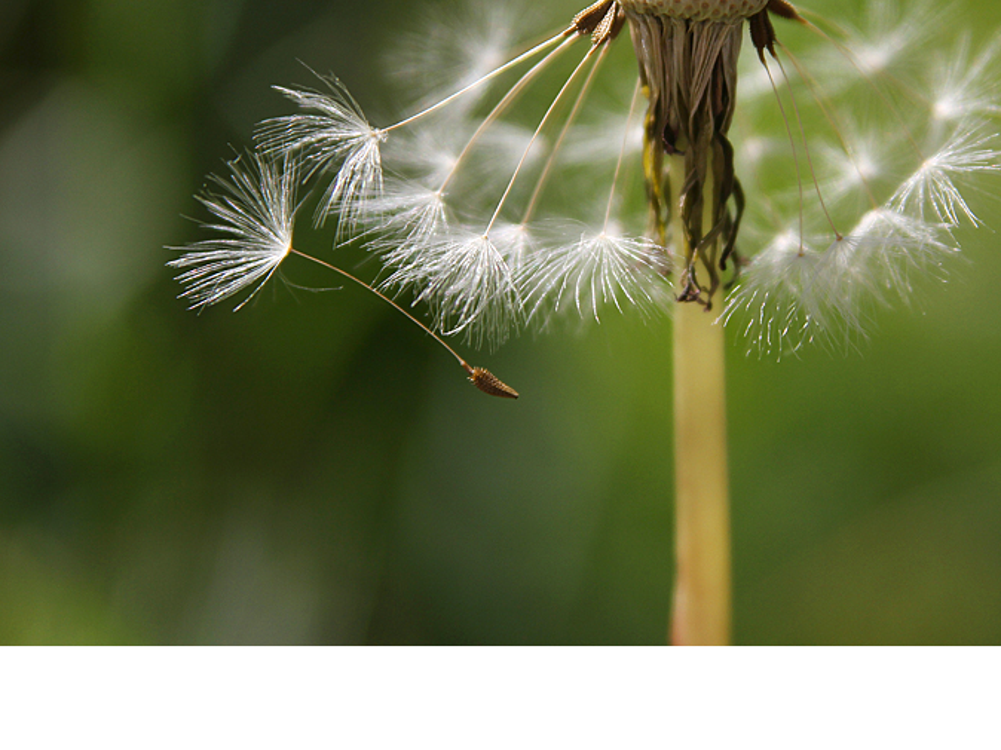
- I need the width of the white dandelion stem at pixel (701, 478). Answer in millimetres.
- 3 millimetres
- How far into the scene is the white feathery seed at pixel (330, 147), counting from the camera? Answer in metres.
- 0.059 metres
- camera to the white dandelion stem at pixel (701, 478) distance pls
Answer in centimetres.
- 6.0 centimetres
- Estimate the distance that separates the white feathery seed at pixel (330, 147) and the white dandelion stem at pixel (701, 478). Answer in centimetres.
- 3.0 centimetres
